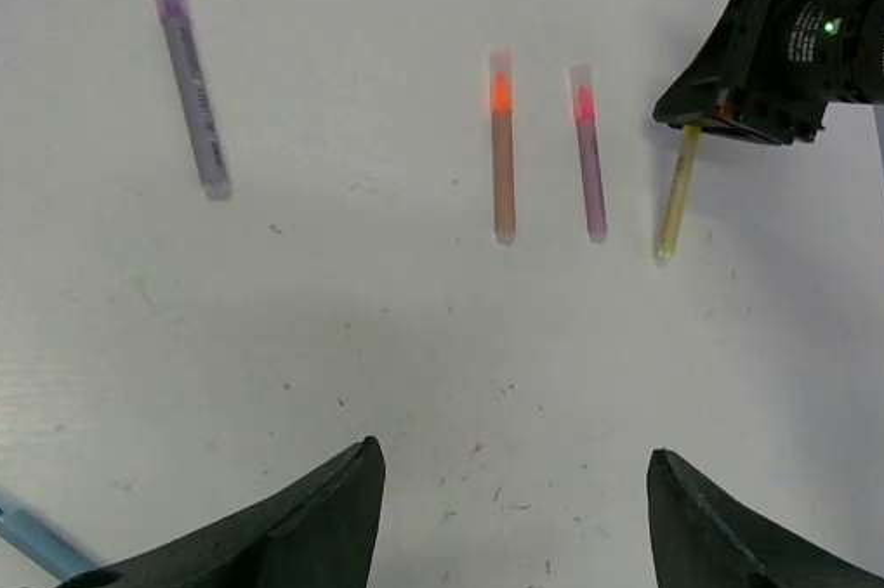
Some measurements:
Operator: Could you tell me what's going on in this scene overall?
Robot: Several colourful pens or markers are spread out on a pale surface. A black robotic device at the top right is over the end of a yellow one, while a pair of dark gripper fingers shows along the bottom.
Operator: Which is the closer one to the gripper tips, the purple pen seen at column 190, row 85 or the blue pen seen at column 32, row 542?
Robot: The blue pen
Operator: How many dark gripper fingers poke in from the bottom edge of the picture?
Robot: Two
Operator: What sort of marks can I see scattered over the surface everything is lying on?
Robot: It has small specks and smudges, some dark and others orange, red or green.
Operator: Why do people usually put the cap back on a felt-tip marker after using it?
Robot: To stop it drying out
